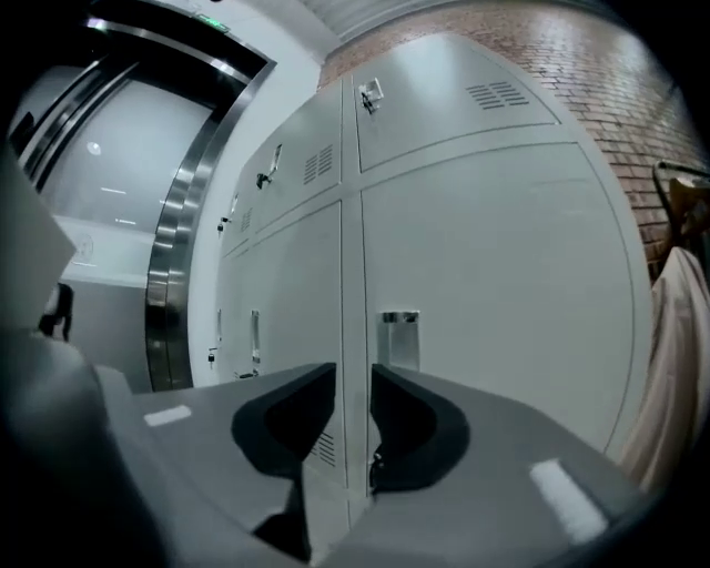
Is the separation between the spot at pixel (290,364) and the camera under 11 centimeters? -> no
Give me the direct distance from the spot at pixel (423,395) to the spot at pixel (290,364). Round it. -> 26 centimeters
Looking at this photo, what's the depth of the spot at pixel (423,395)? Round it. -> 6 centimeters
